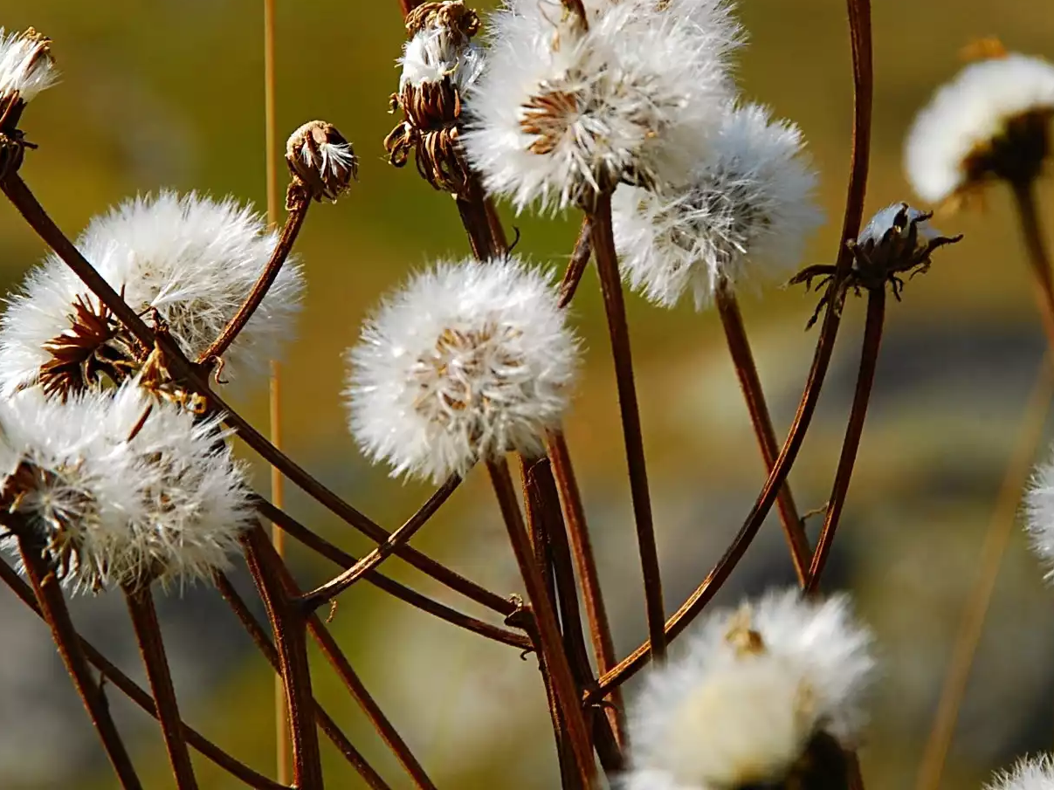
The distance between the lens and the thin plant stalk located at (630, 418) is 11.7 inches.
In camera coordinates, the spent flower head located at (602, 68) has a depth of 11.6 inches.
As the crow flies, the thin plant stalk located at (630, 418) to the spent flower head located at (602, 68) is 1.8 inches.
